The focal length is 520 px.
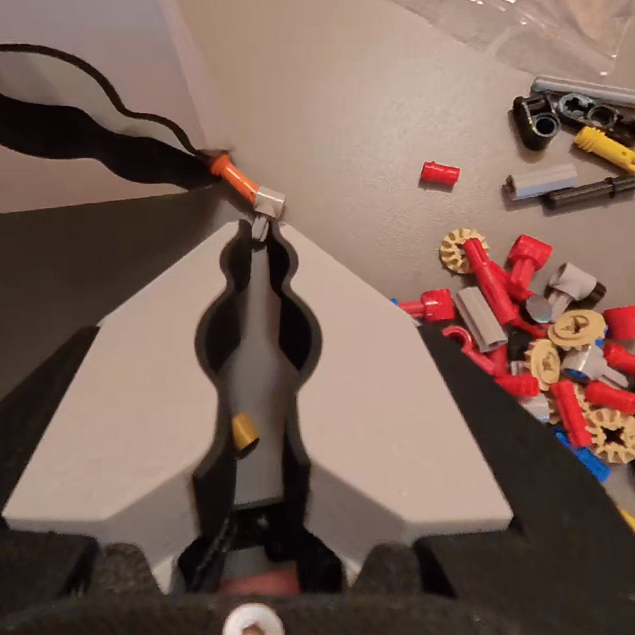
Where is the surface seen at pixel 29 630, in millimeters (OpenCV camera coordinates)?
(-28, 29, 49)

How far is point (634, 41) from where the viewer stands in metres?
0.16

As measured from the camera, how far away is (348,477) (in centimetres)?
7.1

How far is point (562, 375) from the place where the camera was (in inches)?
5.67

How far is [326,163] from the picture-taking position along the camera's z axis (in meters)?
0.15

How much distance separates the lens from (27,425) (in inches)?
2.85

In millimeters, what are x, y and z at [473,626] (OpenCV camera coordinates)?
(14, 29, 55)

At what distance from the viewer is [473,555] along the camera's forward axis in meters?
0.07

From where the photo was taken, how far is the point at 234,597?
55 mm

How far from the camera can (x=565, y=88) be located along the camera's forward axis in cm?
15.2

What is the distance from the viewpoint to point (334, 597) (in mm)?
56
